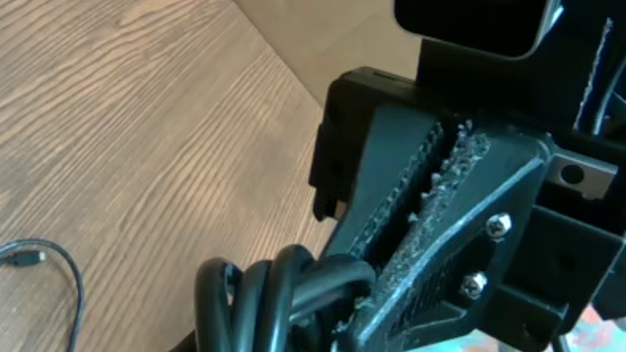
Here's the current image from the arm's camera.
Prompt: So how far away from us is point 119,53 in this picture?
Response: about 62.6 cm

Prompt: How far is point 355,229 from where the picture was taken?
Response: about 13.1 cm

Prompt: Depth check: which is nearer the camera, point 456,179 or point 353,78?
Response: point 456,179

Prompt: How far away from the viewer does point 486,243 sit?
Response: about 15.2 cm

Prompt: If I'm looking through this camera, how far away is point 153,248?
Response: about 54.3 cm

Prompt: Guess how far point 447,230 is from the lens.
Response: about 13.0 cm

